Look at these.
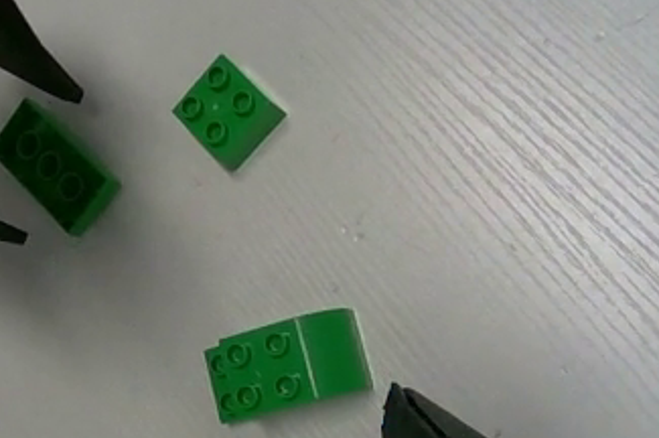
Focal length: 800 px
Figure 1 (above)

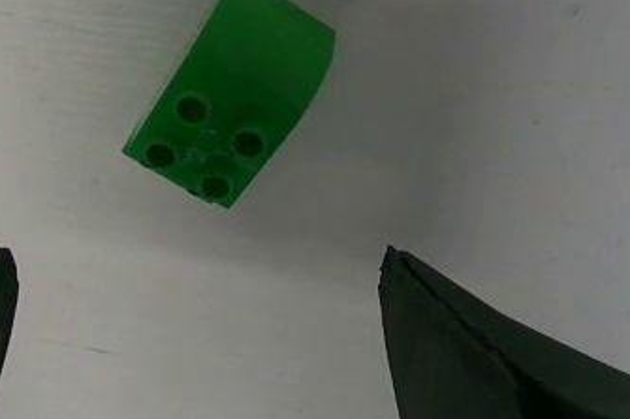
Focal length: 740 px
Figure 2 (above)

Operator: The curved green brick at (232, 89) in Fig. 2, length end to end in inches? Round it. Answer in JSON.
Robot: {"answer_in": 2}
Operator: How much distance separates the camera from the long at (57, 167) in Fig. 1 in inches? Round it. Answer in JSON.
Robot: {"answer_in": 14}
